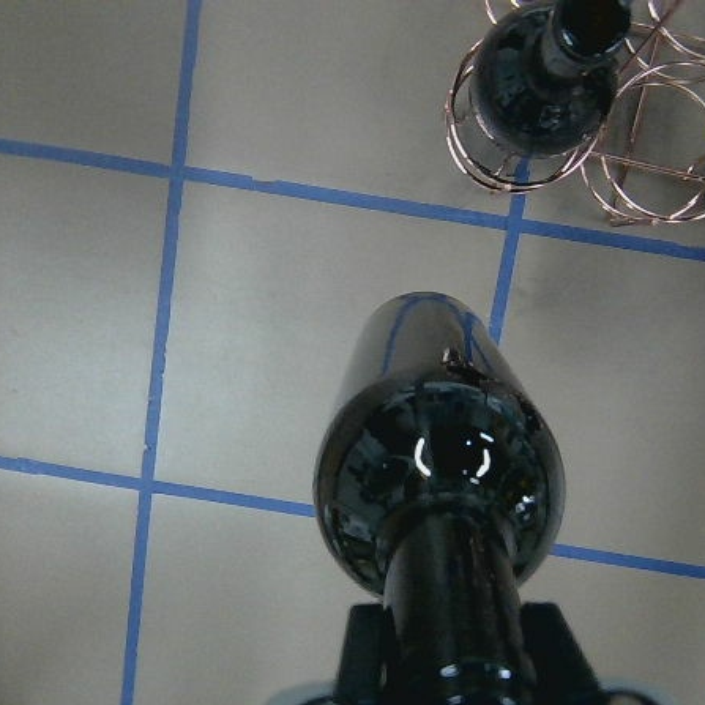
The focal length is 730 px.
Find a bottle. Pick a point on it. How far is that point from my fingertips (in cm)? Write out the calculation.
Where the fingertips would meet: at (454, 647), depth ≈ 16.0 cm
Bottle: at (555, 48), depth ≈ 27.2 cm
Ahead = object depth − fingertip depth = 27.2 − 16.0 = 11.2 cm
Right of the fingertips ≈ 4.5 cm
Down from the fingertips ≈ -18.2 cm
Distance = √(ahead² + right² + down²) = √(11.2² + 4.5² + (-18.2)²) = 21.8 cm
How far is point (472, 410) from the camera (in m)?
0.186
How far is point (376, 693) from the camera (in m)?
0.121
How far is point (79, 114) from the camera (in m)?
0.520
